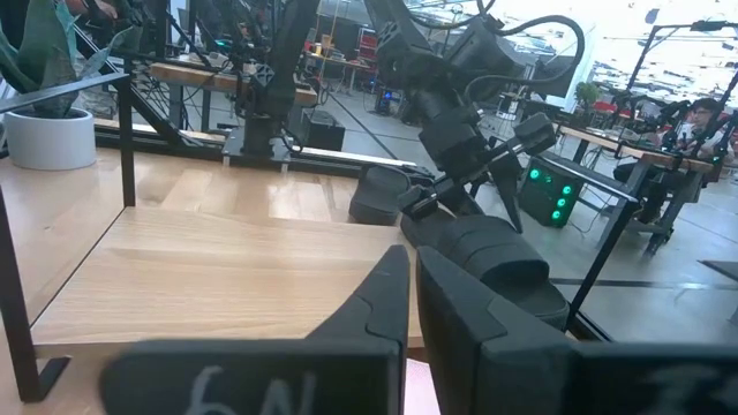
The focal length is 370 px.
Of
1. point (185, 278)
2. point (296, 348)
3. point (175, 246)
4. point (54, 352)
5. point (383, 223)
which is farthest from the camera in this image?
point (383, 223)

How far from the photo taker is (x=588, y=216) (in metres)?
3.451

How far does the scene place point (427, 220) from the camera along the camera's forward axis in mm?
447

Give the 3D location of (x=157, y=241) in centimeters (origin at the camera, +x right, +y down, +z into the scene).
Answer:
(-19.4, 3.3, 34.2)

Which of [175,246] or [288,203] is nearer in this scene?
[175,246]

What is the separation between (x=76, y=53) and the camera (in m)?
0.510

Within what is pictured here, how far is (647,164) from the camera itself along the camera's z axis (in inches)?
114.00

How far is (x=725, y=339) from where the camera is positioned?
84.07 inches

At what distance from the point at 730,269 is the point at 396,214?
398.9cm

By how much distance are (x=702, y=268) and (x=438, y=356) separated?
4115mm

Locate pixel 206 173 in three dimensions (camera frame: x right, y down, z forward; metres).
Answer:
(-0.273, -0.054, 0.631)

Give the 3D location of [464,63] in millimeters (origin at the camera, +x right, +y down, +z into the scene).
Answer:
(111, -163, 428)

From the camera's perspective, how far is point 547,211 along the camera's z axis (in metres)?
3.283

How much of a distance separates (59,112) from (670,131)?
3643 mm

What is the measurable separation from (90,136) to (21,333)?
1.466 ft

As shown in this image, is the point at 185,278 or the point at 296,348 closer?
the point at 296,348

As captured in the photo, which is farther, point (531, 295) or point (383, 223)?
point (383, 223)

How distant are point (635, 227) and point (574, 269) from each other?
1.150m

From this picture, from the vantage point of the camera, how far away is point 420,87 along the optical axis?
0.454 m

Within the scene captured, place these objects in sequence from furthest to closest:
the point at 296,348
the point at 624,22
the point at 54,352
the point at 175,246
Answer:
the point at 624,22 → the point at 175,246 → the point at 54,352 → the point at 296,348

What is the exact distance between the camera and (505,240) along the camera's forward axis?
0.366 meters

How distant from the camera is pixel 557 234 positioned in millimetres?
3198

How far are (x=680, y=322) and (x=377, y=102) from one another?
10.992 feet
